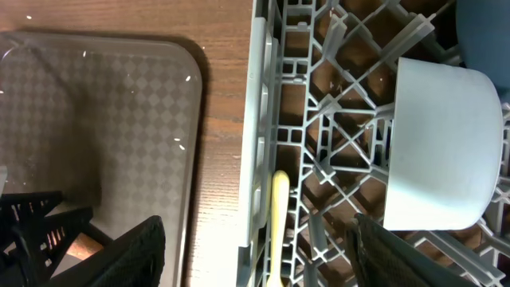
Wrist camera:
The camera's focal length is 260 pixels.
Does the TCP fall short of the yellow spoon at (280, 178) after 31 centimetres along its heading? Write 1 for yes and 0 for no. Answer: 0
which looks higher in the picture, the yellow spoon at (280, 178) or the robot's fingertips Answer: the yellow spoon at (280, 178)
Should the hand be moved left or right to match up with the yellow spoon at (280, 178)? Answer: right
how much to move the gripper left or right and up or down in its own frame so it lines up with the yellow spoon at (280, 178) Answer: 2.6 centimetres right, then 6.1 centimetres down
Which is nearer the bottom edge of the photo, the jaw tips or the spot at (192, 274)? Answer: the spot at (192, 274)
